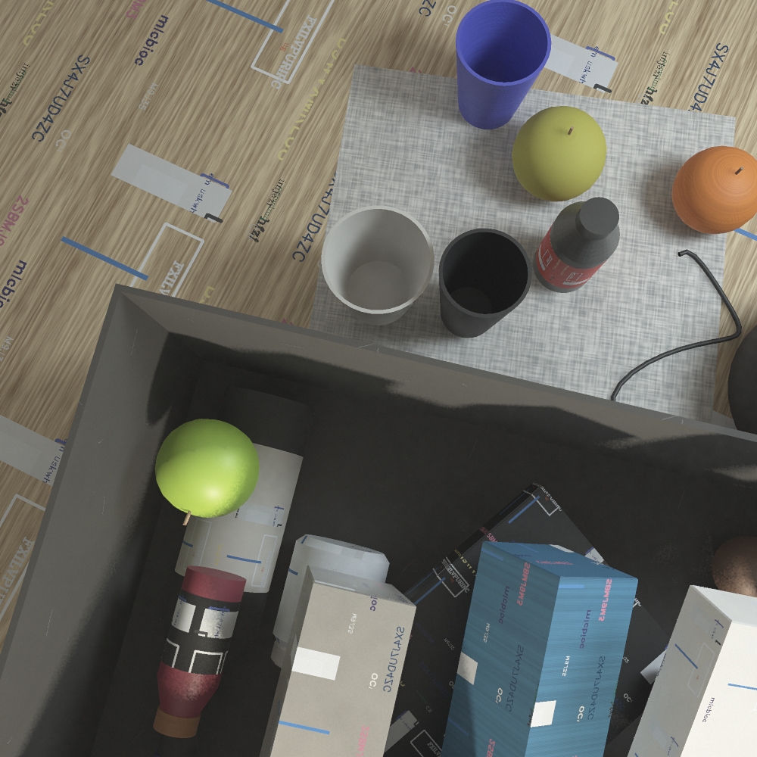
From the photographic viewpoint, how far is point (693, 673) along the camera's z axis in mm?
403

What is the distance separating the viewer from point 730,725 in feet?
1.31

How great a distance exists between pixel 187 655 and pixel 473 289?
383 millimetres

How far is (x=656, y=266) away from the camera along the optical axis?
68.3 cm

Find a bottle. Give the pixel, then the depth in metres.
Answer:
(196, 648), 0.512 metres

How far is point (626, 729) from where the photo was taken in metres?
0.61

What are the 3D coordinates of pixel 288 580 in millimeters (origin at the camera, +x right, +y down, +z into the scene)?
(-71, 157, 584)

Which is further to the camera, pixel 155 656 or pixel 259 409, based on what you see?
pixel 155 656

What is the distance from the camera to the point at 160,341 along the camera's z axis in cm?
54.4

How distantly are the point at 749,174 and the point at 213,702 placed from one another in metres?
0.62

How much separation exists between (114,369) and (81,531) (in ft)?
0.35

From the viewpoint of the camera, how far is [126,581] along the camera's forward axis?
59.7cm

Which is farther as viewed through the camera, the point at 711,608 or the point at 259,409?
the point at 259,409

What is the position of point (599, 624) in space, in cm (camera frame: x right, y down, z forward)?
(13.4, 14.9, 45.4)

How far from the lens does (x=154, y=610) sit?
0.63 metres

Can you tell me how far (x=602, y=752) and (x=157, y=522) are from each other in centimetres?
38.9

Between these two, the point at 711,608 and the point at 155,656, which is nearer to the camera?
the point at 711,608

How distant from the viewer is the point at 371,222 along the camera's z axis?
615 millimetres
